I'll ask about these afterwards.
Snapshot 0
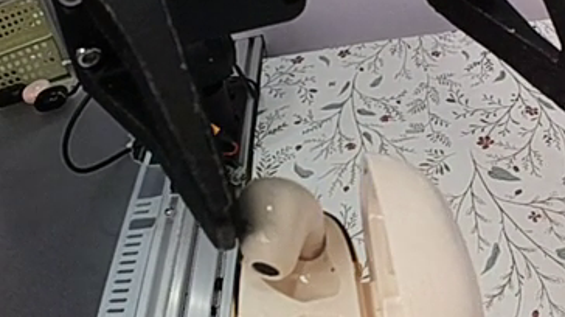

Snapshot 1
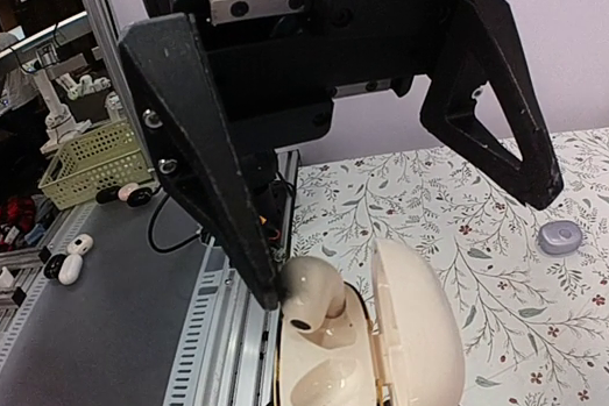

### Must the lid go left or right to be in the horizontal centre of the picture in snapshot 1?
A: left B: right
A

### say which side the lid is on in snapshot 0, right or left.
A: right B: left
A

